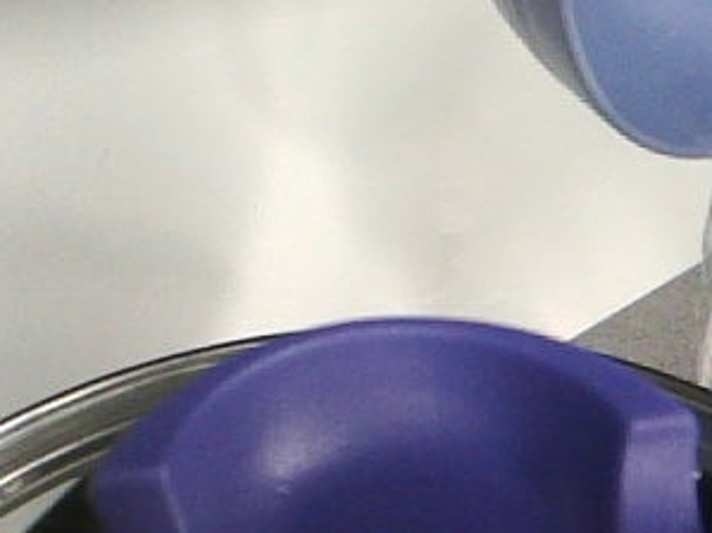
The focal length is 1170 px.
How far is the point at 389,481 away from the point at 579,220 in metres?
0.490

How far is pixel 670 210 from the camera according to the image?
64.1cm

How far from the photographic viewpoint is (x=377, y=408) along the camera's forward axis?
0.112 meters

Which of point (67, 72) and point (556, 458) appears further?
point (67, 72)

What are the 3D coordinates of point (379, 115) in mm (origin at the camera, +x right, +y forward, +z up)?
(9, 456, 59)

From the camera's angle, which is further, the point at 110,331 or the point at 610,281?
the point at 610,281

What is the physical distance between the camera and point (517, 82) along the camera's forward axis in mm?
506

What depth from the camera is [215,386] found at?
0.108 metres

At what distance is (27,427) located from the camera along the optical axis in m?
0.186

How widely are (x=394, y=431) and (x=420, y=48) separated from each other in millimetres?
362

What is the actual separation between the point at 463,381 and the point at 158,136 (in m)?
0.293

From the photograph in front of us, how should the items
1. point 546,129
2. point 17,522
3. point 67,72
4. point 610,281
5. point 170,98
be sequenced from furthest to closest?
point 610,281 > point 546,129 > point 170,98 > point 67,72 > point 17,522

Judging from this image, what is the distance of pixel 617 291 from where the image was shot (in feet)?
2.091

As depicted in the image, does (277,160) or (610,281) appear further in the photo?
(610,281)

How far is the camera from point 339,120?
1.453ft

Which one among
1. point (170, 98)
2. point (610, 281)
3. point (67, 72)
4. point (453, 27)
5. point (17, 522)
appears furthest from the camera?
point (610, 281)

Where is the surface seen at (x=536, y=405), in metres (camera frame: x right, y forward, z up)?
(0.017, 0.109, -0.013)

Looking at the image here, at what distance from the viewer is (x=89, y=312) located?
1.318 feet

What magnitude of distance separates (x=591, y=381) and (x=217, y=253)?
32.9cm

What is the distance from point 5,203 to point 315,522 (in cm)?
28.1

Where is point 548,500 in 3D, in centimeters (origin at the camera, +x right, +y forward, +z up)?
(1.7, 10.5, -2.1)

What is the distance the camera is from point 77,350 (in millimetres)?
405

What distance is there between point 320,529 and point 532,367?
0.025m
